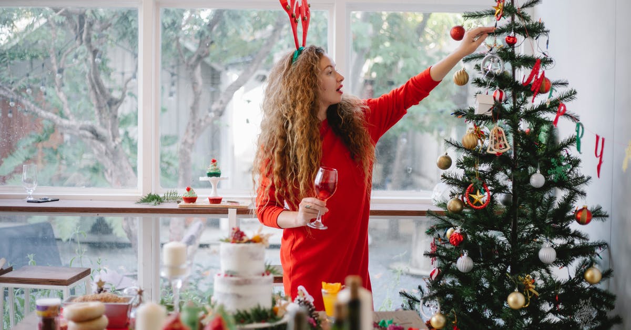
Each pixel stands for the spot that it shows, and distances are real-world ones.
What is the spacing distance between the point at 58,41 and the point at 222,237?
2.78m

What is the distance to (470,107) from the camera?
2172mm

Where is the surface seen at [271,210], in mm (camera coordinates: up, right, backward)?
(-163, -156, -1913)

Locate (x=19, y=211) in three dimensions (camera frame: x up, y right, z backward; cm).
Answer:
(-26, -167, -304)

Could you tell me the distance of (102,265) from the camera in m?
3.50

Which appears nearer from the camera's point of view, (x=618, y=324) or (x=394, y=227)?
(x=618, y=324)

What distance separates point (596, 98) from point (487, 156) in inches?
27.9

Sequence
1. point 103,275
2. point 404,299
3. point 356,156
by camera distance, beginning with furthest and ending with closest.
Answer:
point 404,299 > point 103,275 > point 356,156

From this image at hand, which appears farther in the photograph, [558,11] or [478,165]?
[558,11]

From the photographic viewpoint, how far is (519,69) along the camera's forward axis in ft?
7.06

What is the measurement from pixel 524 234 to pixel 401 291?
24.3 inches

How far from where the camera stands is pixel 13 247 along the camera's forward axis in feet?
11.4

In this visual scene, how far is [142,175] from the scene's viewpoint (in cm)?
343

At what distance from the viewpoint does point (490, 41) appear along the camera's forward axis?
10.4 ft

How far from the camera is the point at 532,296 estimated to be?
2037 mm

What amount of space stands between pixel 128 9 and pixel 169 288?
71.9 inches

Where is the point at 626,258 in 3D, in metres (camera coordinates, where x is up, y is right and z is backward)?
(-0.38, 1.26, -2.18)

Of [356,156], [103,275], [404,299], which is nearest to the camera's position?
[356,156]

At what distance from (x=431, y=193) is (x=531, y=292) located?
1.47m

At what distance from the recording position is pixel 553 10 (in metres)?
2.95

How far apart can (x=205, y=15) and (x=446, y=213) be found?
6.92ft

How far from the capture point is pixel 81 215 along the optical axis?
3172mm

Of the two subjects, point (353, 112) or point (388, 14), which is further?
point (388, 14)
